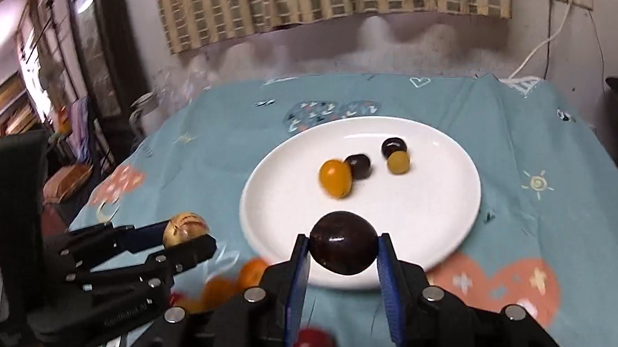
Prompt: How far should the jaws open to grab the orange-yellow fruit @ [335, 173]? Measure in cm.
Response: 3.5 centimeters

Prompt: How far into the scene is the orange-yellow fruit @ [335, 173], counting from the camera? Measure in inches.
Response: 11.8 inches

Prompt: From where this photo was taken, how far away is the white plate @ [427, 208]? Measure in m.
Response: 0.282 meters

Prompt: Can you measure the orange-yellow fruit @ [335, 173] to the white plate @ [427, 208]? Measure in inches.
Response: 4.2 inches

